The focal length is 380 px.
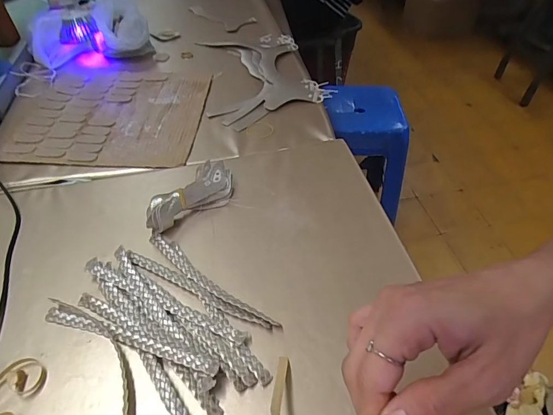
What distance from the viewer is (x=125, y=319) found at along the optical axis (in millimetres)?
372

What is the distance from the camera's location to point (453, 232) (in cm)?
139.5

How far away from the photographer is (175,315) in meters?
0.373

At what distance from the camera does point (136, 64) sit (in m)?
0.746

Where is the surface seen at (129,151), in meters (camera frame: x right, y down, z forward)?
(-0.218, -0.083, 0.559)

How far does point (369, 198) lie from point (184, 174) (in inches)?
10.03

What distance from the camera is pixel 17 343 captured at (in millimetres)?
363

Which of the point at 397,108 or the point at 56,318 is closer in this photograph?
the point at 56,318

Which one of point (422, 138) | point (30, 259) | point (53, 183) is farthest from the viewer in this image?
point (422, 138)

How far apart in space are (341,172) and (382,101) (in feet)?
2.377

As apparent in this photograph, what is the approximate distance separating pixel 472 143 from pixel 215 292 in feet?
5.571

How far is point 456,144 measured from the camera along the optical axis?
1.728 meters

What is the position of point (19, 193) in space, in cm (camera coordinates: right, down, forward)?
(-34.4, -1.9, 50.7)

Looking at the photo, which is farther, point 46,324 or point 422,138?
point 422,138

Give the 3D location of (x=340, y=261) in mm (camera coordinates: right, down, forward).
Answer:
(72, 60, 425)

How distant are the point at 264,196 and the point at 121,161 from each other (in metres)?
0.221

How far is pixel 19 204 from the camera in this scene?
0.494 m

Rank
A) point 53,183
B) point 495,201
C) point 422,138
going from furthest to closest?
point 422,138 > point 495,201 > point 53,183

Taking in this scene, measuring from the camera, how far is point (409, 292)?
195 millimetres

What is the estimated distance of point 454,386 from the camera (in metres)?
0.174

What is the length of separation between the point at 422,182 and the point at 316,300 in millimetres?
1283

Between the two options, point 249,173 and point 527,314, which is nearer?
point 527,314

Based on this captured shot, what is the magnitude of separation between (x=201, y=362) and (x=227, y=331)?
0.137 feet
